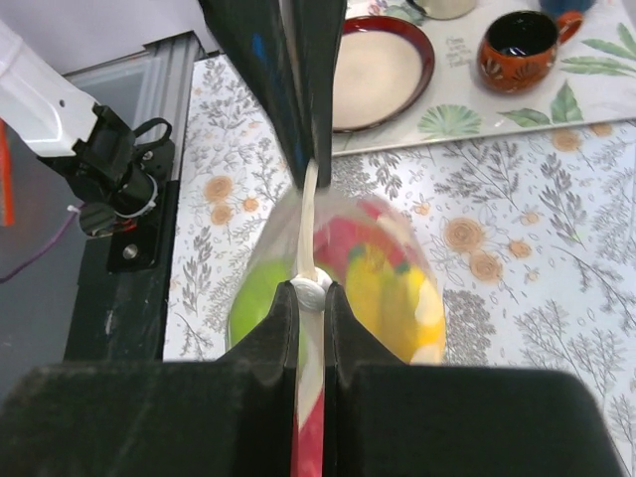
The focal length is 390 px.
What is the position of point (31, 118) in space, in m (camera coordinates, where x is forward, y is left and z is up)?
(0.346, 0.257, 0.111)

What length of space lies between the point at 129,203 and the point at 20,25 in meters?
0.413

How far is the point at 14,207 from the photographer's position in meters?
0.580

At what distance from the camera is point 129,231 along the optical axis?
0.502 meters

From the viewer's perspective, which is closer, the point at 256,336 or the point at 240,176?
the point at 256,336

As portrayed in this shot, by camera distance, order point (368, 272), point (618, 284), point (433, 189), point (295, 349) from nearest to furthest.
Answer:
point (295, 349), point (368, 272), point (618, 284), point (433, 189)

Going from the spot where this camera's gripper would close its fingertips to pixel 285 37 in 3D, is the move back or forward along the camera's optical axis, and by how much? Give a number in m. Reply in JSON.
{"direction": "back", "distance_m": 0.044}

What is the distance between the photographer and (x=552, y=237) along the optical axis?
38.5cm

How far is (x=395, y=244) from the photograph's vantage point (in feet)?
0.696

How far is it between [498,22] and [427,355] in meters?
0.408

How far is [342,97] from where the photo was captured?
1.652ft

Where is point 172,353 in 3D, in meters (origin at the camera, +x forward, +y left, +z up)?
(0.423, 0.159, -0.120)

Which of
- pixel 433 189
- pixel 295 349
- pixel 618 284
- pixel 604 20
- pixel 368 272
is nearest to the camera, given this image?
pixel 295 349

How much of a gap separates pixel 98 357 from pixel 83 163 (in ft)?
0.711

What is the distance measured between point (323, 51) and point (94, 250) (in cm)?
50.1

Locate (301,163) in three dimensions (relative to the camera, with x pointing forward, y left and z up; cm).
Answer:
(12.6, 0.5, 2.6)

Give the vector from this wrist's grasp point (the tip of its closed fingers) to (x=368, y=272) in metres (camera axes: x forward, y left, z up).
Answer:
(0.055, -0.027, 0.004)

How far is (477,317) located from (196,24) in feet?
2.045

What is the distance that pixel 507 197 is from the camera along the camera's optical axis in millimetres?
412

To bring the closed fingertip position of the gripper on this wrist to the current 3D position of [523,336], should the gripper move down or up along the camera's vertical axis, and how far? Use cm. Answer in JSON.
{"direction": "down", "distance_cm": 6.6}

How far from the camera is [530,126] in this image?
43.6 centimetres

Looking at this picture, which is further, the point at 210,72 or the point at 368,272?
the point at 210,72

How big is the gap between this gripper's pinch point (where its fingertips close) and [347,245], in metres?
0.058

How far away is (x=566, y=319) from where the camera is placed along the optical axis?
1.151ft

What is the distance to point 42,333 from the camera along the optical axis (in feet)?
1.555

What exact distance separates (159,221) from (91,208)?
0.383 ft

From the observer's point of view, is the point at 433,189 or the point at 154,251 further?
the point at 154,251
